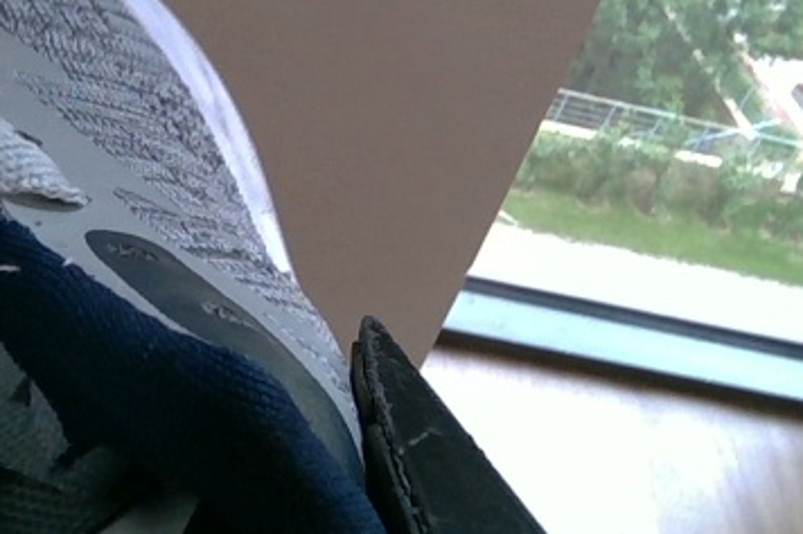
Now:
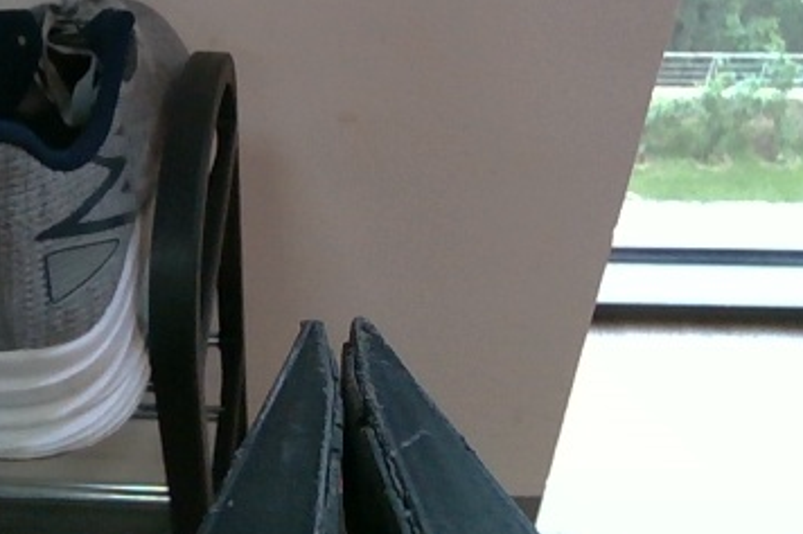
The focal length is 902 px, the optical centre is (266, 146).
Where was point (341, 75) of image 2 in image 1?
hidden
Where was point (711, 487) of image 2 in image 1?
hidden
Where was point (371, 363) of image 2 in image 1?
on the gripper
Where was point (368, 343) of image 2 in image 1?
on the gripper
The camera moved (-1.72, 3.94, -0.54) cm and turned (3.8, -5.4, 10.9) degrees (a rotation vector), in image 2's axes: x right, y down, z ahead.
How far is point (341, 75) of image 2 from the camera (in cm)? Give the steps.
Match in image 1: hidden, so can't triangulate
Depth ≈ 51.9 cm
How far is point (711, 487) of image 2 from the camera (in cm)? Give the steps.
Match in image 1: hidden, so can't triangulate
Depth ≈ 95.3 cm
